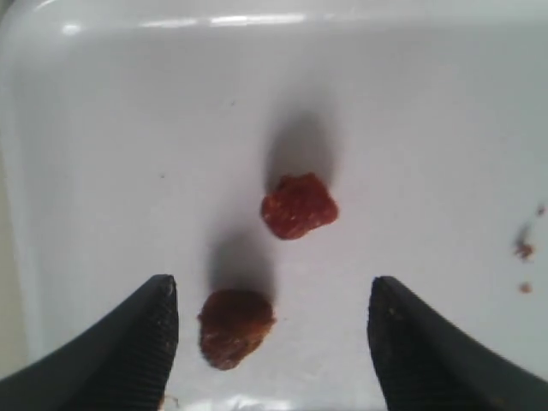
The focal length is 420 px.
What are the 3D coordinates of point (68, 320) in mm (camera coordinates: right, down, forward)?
(-83, 54, 172)

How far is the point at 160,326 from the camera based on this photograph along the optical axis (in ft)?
0.337

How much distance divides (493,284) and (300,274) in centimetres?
8.2

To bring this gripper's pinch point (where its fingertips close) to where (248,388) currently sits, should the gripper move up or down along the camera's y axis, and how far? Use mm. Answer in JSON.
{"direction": "down", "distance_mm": 55}

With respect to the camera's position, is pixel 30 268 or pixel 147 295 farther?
pixel 30 268

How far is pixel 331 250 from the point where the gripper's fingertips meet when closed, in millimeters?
58

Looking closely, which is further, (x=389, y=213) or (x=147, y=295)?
(x=389, y=213)

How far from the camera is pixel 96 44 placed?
15.1 cm

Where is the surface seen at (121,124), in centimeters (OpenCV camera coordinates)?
(-5.6, -2.4, 15.7)

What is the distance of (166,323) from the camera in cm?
10.7

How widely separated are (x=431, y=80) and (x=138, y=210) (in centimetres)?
12.1

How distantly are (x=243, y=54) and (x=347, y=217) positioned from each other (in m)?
0.074

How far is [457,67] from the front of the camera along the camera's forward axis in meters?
0.157

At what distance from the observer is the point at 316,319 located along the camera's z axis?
0.179 metres

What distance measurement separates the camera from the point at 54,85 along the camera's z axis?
0.504 feet

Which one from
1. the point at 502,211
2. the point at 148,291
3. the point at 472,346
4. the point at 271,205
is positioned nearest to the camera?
the point at 472,346

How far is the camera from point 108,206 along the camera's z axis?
164mm

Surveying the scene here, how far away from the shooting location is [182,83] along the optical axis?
0.507 feet

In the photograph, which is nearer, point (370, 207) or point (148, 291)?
point (148, 291)

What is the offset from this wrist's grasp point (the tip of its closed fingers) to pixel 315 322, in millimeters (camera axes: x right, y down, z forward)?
(19, 25, 59)

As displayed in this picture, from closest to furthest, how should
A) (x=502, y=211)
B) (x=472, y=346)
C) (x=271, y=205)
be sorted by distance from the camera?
(x=472, y=346)
(x=271, y=205)
(x=502, y=211)

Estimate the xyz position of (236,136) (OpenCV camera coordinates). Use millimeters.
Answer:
(-14, -19, 160)

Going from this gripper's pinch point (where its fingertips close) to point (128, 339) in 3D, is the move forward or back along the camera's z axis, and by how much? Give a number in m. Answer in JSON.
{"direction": "back", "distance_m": 0.036}

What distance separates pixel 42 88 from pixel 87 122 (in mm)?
19

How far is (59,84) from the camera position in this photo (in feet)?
0.504

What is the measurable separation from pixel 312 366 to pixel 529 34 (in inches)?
6.15

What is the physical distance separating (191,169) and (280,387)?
0.103 m
